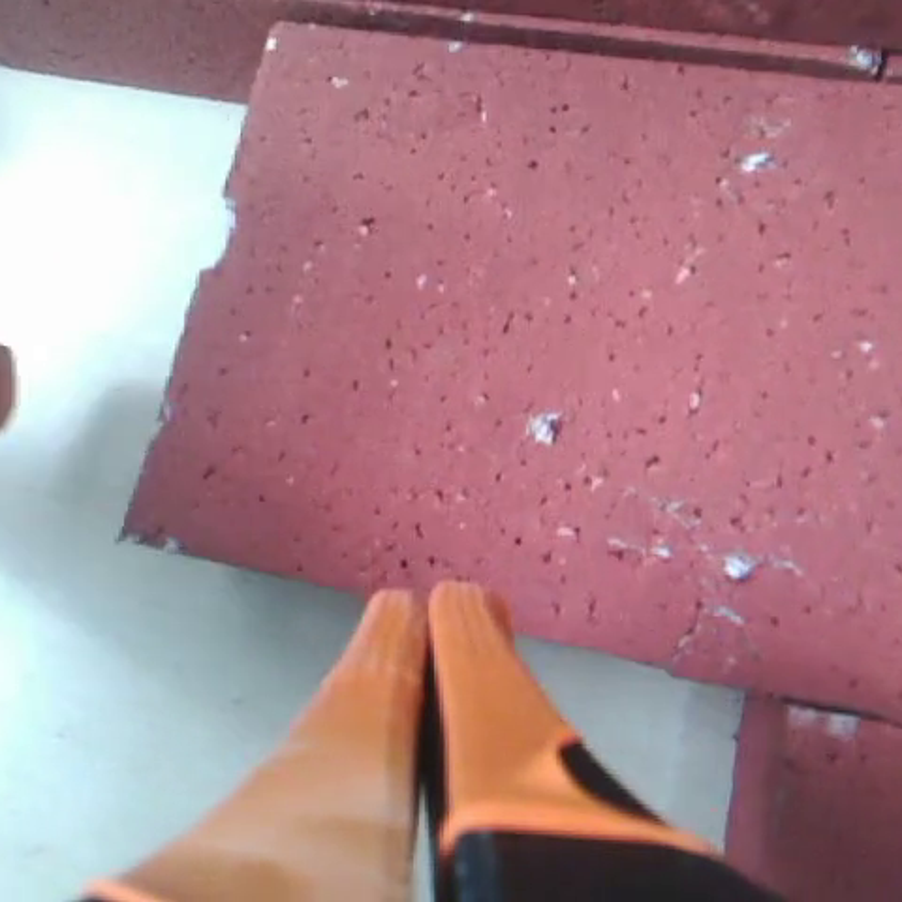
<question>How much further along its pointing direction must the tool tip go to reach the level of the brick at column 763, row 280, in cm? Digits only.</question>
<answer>7.3</answer>
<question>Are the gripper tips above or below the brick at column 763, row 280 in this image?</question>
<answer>below</answer>
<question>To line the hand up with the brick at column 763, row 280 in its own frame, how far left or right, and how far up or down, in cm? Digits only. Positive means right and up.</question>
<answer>[6.4, 3.3]</answer>
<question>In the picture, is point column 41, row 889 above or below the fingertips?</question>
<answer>below</answer>
